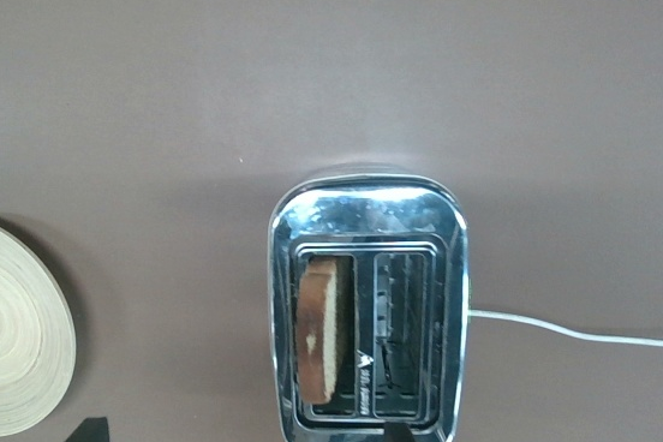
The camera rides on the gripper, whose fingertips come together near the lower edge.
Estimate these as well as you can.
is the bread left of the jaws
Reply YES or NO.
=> NO
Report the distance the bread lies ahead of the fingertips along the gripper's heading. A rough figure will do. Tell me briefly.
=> About 0.16 m along the axis.
